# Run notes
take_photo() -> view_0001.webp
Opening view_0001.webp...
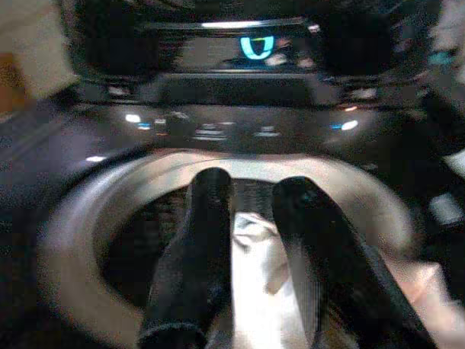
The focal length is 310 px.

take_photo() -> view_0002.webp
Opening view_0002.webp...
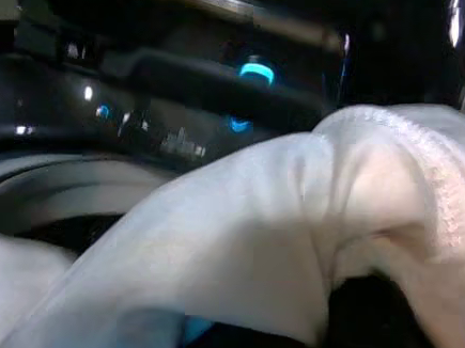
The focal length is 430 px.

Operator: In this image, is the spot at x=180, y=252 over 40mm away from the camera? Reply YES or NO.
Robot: YES
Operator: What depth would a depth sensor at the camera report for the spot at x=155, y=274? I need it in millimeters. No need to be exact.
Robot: 68mm
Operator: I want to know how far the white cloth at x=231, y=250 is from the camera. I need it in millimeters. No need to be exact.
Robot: 68mm
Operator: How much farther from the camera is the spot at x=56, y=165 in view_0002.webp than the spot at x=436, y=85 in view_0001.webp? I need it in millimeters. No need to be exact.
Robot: 137mm
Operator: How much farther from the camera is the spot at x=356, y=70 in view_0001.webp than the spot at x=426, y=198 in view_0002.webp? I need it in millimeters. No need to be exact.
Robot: 312mm
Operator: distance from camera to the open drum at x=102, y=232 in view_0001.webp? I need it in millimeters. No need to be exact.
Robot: 446mm
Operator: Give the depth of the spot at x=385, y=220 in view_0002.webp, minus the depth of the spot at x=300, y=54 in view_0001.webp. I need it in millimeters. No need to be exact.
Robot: -324mm
